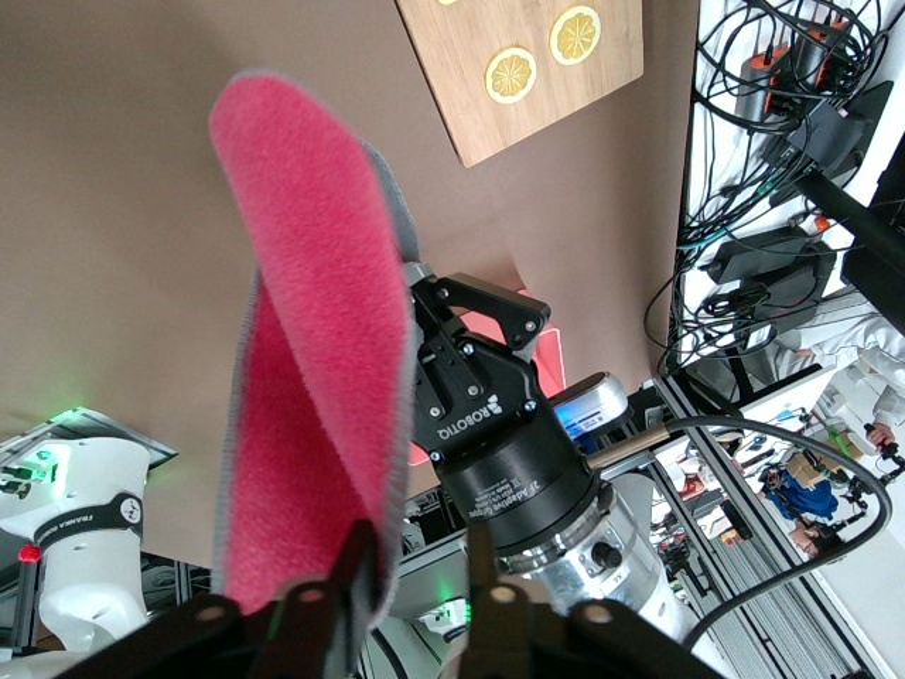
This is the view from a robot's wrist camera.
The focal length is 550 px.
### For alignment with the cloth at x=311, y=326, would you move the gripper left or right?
left

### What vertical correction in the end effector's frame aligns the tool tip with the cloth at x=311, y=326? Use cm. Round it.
up: 7

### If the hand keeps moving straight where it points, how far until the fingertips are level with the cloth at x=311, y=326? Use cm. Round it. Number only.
2

